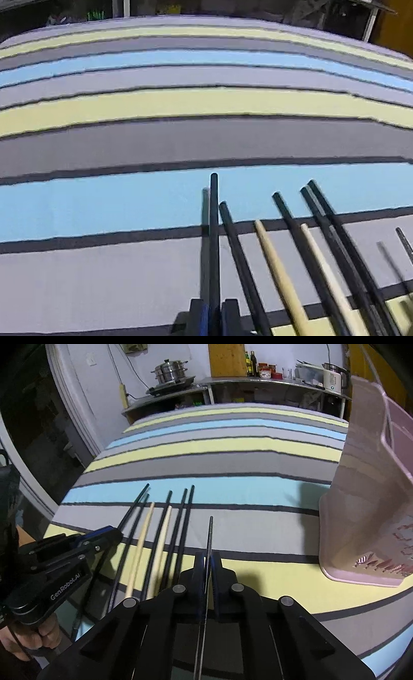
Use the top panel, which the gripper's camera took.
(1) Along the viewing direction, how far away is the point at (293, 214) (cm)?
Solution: I'd say 17.4cm.
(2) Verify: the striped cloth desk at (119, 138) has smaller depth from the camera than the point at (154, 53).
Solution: Yes.
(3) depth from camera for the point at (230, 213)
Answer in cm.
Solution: Approximately 17.1cm.
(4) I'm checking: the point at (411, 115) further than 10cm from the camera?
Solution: Yes.
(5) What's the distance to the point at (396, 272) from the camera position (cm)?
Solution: The depth is 14.7cm.
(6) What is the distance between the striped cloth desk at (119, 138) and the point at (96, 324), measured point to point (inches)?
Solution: About 5.1in apart.
